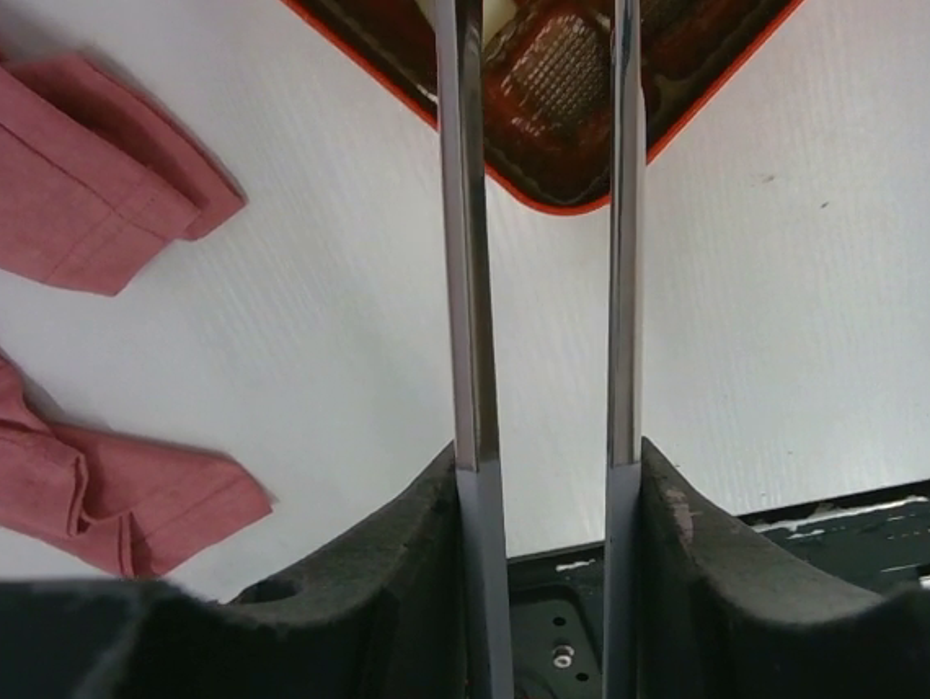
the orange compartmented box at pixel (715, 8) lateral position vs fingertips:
0.044 m right
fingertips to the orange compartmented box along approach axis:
0.112 m
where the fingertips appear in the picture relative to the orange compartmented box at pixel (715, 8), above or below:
below
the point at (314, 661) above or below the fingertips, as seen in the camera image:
below
